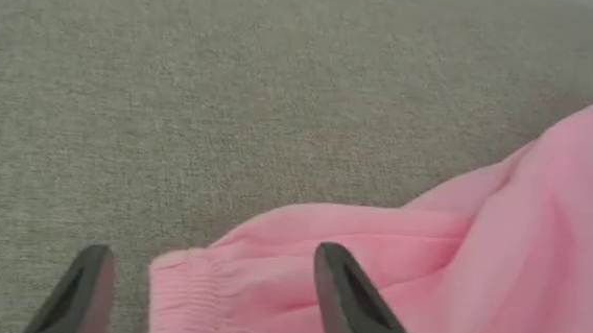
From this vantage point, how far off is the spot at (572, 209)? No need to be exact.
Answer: 9in
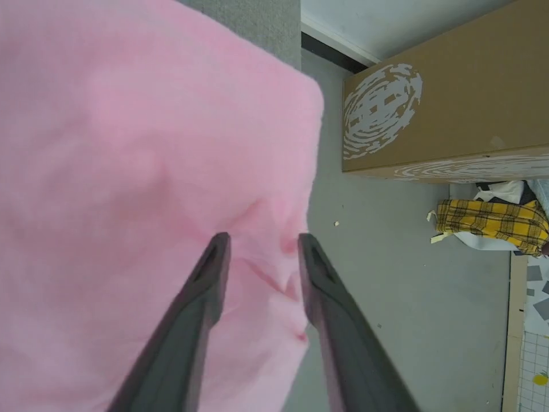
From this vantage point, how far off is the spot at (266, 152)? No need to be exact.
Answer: 6in
